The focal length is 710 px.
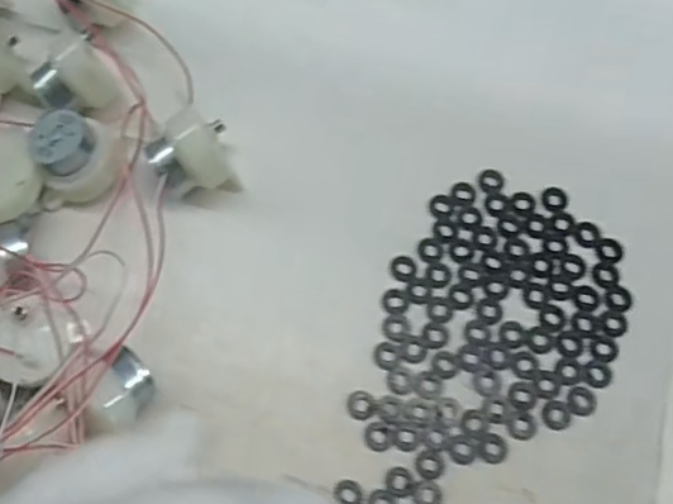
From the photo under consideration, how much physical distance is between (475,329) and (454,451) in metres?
0.047

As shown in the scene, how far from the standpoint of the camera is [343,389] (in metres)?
0.269

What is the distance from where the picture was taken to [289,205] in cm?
29.2

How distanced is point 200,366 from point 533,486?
126 millimetres

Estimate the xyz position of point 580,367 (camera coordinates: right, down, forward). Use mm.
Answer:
(88, 44, 284)

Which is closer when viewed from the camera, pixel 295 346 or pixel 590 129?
pixel 295 346

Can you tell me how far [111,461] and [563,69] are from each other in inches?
10.07

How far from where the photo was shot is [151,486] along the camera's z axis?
15.7 centimetres

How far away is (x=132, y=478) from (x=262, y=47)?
211mm

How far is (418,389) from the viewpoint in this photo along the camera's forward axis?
27.3 cm

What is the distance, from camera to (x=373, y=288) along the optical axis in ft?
0.932

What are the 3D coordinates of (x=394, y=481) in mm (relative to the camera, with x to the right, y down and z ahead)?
(19, 83, 261)

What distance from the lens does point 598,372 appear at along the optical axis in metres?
0.285

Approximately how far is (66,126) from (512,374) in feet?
0.632

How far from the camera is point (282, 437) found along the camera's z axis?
25.9cm

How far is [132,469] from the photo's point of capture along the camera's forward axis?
0.160 metres

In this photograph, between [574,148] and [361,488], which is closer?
[361,488]

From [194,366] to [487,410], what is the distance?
10.9cm

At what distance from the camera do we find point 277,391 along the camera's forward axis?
10.45 inches

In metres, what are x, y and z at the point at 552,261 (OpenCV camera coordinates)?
(0.082, 0.004, 0.297)

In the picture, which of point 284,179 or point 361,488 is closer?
point 361,488

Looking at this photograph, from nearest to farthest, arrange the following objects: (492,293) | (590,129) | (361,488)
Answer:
(361,488) → (492,293) → (590,129)

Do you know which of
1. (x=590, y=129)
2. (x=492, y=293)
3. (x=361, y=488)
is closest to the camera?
(x=361, y=488)
